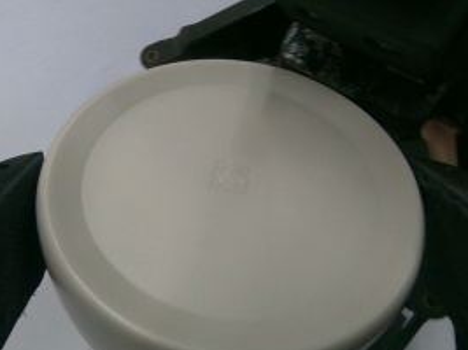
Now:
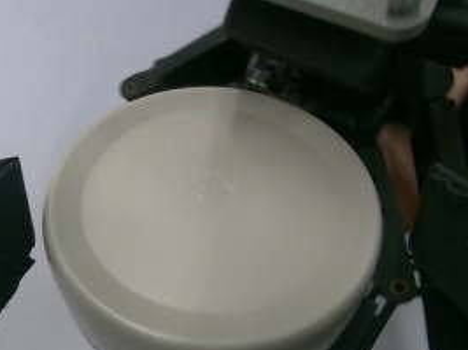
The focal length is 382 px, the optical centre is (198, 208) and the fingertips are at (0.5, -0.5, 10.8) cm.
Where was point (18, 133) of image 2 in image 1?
[27, 104]
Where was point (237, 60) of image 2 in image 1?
[272, 35]
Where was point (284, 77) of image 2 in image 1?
[324, 54]
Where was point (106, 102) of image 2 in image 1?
[122, 72]
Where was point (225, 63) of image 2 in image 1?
[256, 39]
